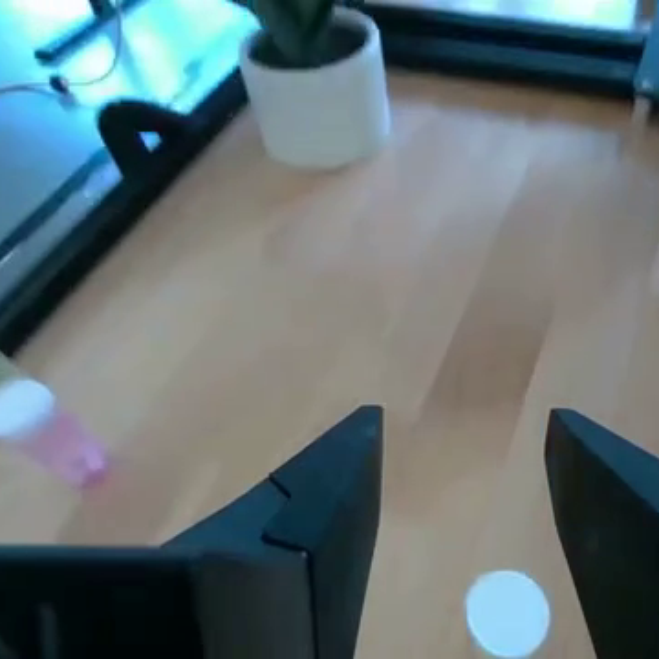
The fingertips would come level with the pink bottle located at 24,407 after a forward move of 13.1 centimetres.
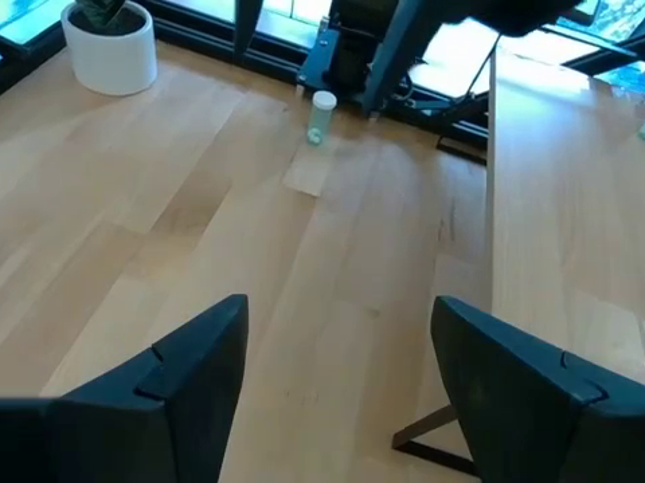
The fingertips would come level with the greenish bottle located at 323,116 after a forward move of 43.8 centimetres.
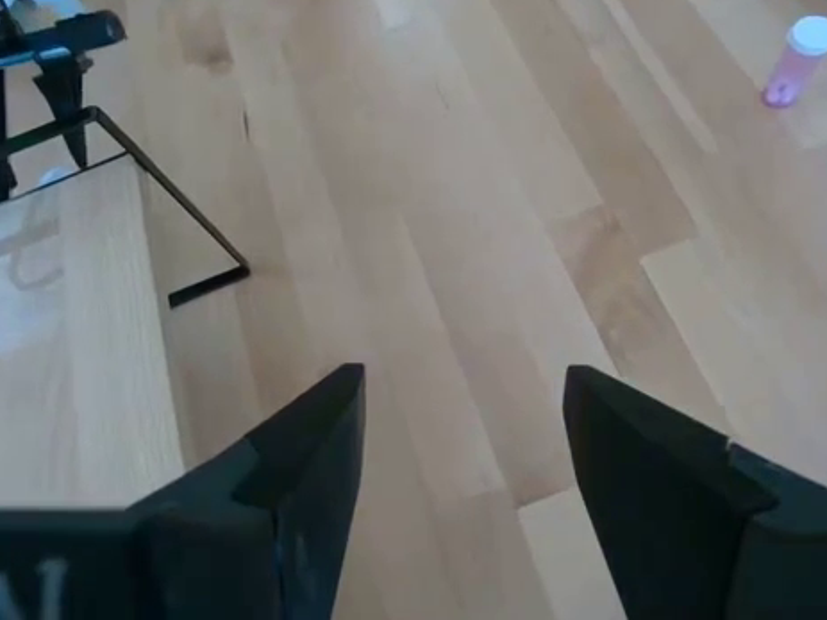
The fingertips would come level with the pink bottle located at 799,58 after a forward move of 31.0 centimetres.
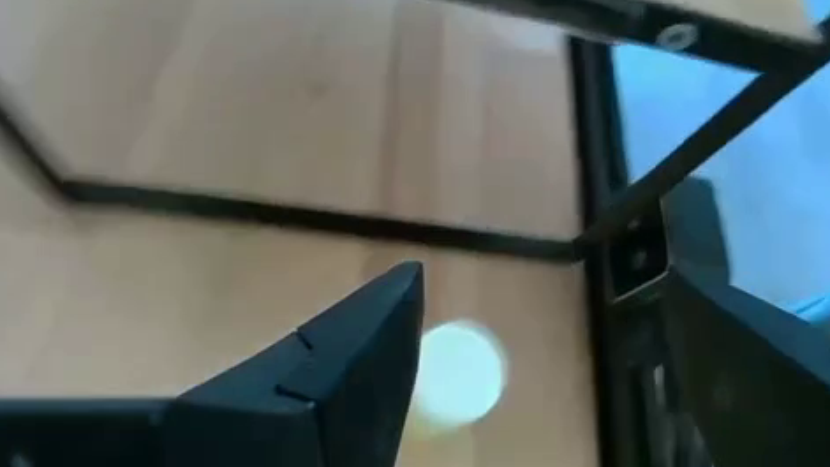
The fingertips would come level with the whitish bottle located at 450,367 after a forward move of 3.2 centimetres.
